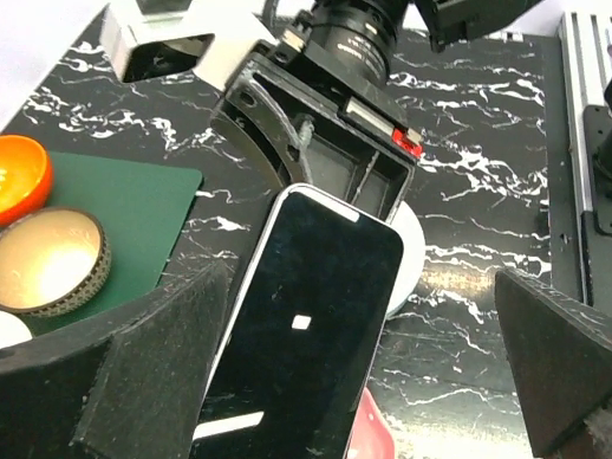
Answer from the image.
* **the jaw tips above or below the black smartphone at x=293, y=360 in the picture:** above
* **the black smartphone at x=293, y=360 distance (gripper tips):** 6.8 centimetres
